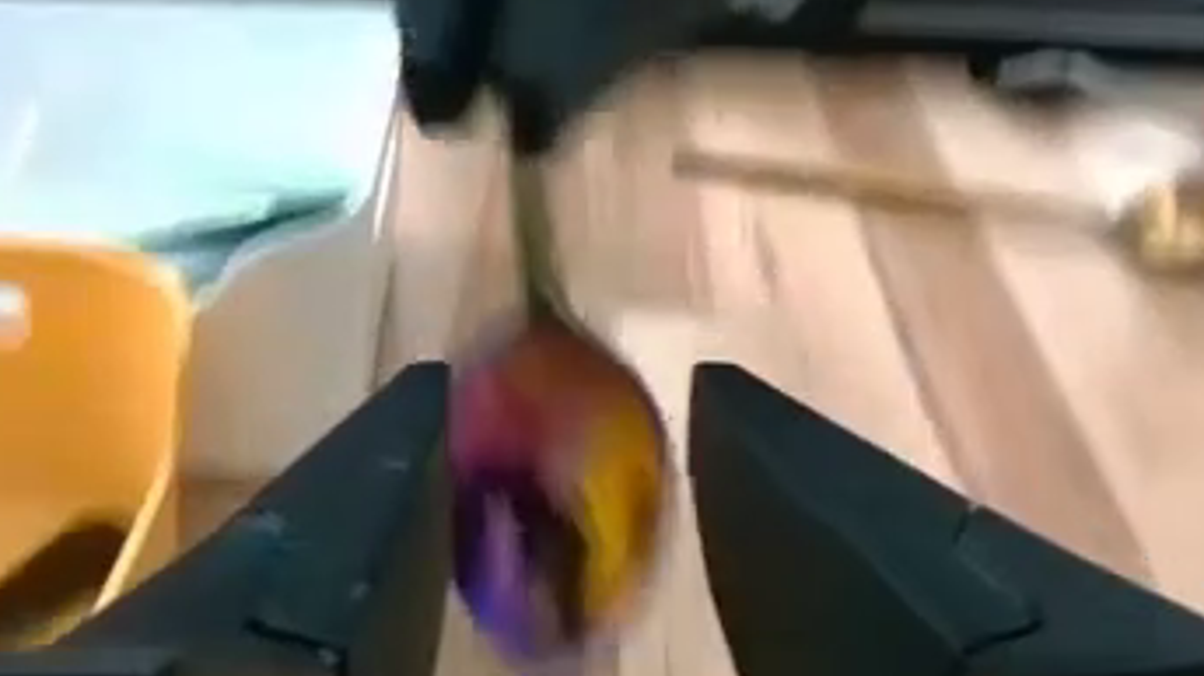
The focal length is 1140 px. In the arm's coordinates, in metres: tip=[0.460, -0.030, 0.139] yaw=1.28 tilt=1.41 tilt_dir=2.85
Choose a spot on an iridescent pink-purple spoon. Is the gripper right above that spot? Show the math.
Iridescent pink-purple spoon: pixel (558, 499)
Spot straight below the gripper: (578, 503)
Offset right in the image ≈ -0.001 m
Offset up in the image ≈ 0.001 m
Image right, in the arm's axes = (cos(yaw), sin(yaw)) = (cos(1.28), sin(1.28)) = (0.287, 0.958)
Image up, in the arm's axes = (-sin(yaw), cos(yaw)) = (-0.958, 0.287)
Move = offset right · image right + offset up · image up = -0.001 · (0.287, 0.958) + 0.001 · (-0.958, 0.287) = (-0.001, -0.001) m
Target = tip + move = (0.460, -0.030) + (-0.001, -0.001) = (0.459, -0.031) m
Length of the move = √((-0.001)² + (-0.001)²) = 0.001 m
Lined up (within 0.02 m)? 0.001 < 0.02, so yes
